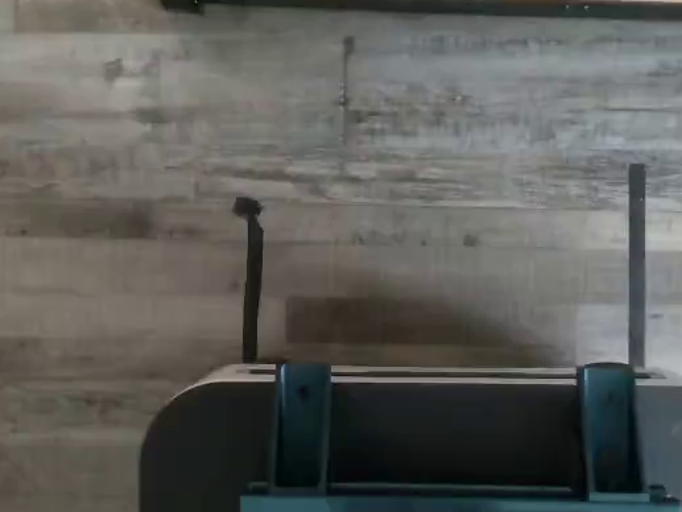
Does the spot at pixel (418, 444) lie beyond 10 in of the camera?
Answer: yes
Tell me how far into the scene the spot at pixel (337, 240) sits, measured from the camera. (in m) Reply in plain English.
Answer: The distance from the camera to the spot at pixel (337, 240) is 0.968 m.
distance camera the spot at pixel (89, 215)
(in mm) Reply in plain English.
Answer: The spot at pixel (89, 215) sits 994 mm from the camera.
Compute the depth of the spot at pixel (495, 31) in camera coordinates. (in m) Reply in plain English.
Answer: From the viewpoint of this photo, the spot at pixel (495, 31) is 0.951 m away.
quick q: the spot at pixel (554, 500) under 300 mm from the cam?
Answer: no
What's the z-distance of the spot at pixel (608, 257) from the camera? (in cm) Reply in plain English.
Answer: From where the picture was taken, the spot at pixel (608, 257) is about 94.2 cm away.
